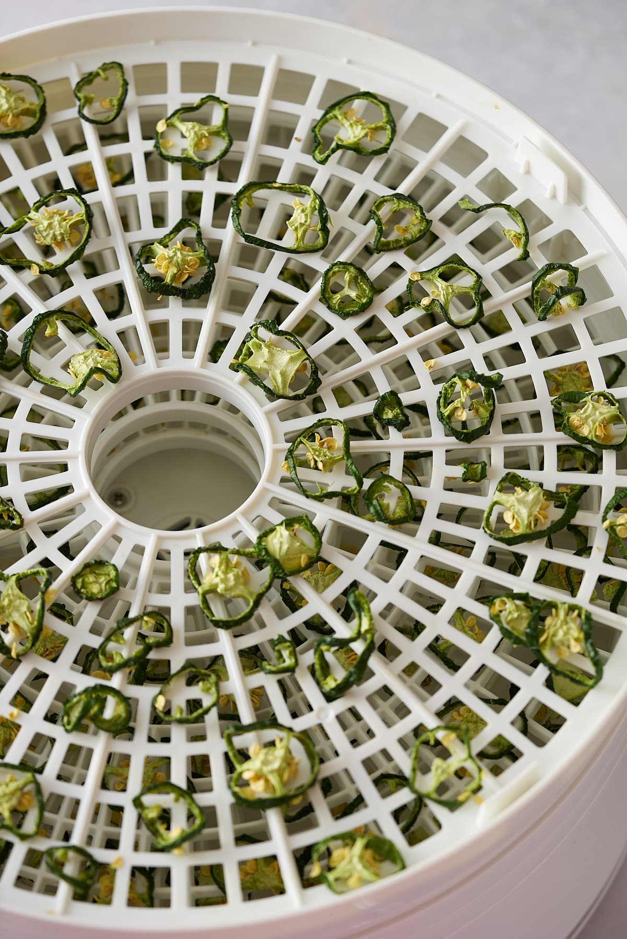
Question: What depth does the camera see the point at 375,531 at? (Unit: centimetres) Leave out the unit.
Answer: 49.2

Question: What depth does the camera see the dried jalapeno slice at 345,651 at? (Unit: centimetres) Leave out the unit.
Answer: 48.2

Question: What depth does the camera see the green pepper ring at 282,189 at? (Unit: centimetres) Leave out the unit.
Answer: 52.5

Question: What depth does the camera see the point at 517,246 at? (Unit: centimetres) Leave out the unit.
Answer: 52.6

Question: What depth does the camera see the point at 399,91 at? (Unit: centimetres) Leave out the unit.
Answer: 54.7

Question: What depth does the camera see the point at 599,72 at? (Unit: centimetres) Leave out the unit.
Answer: 69.1

